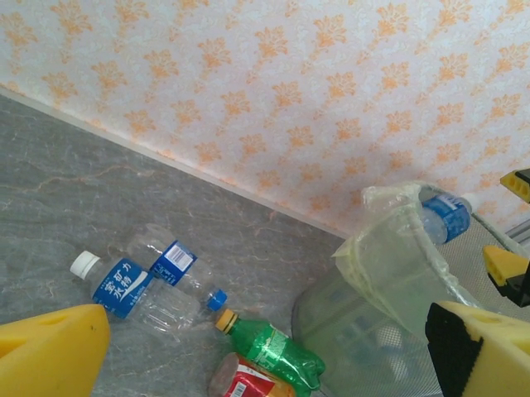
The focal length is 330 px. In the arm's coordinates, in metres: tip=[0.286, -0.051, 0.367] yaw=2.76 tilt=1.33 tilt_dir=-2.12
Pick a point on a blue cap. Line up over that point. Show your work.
Blue cap: at (216, 302)
Going straight down, the gripper lands: below the picture
Gap right in the picture ~ 0.116 m
Gap up in the picture ~ 0.196 m
Picture right, in the arm's axes = (cos(yaw), sin(yaw)) = (cos(2.76), sin(2.76)) = (-0.928, 0.372)
Picture up, in the arm's axes = (-sin(yaw), cos(yaw)) = (-0.372, -0.928)
Move = gap right * picture right + gap up * picture up = 0.116 * (-0.928, 0.372) + 0.196 * (-0.372, -0.928) = (-0.181, -0.139) m
Goal = tip + move = (0.286, -0.051) + (-0.181, -0.139) = (0.105, -0.190) m
Length of the move = sqrt((-0.181)**2 + (-0.139)**2) = 0.228 m
Lined up already (within 0.02 m)? 0.228 >= 0.02, so no
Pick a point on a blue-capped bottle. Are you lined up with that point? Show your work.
Blue-capped bottle: at (153, 246)
Going straight down, the gripper lands: below the picture
Gap right in the picture ~ 0.006 m
Gap up in the picture ~ 0.237 m
Picture right, in the arm's axes = (cos(yaw), sin(yaw)) = (cos(2.76), sin(2.76)) = (-0.928, 0.372)
Picture up, in the arm's axes = (-sin(yaw), cos(yaw)) = (-0.372, -0.928)
Move = gap right * picture right + gap up * picture up = 0.006 * (-0.928, 0.372) + 0.237 * (-0.372, -0.928) = (-0.094, -0.218) m
Goal = tip + move = (0.286, -0.051) + (-0.094, -0.218) = (0.192, -0.269) m
Length of the move = sqrt((-0.094)**2 + (-0.218)**2) = 0.237 m
Lined up (within 0.02 m)? 0.237 >= 0.02, so no
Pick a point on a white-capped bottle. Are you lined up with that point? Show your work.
White-capped bottle: at (445, 217)
Going straight down, the gripper lands: below the picture
Gap right in the picture ~ 0.327 m
Gap up in the picture ~ 0.262 m
Picture right, in the arm's axes = (cos(yaw), sin(yaw)) = (cos(2.76), sin(2.76)) = (-0.928, 0.372)
Picture up, in the arm's axes = (-sin(yaw), cos(yaw)) = (-0.372, -0.928)
Move = gap right * picture right + gap up * picture up = 0.327 * (-0.928, 0.372) + 0.262 * (-0.372, -0.928) = (-0.401, -0.121) m
Goal = tip + move = (0.286, -0.051) + (-0.401, -0.121) = (-0.115, -0.172) m
Length of the move = sqrt((-0.401)**2 + (-0.121)**2) = 0.419 m
Lined up (within 0.02 m)? 0.419 >= 0.02, so no
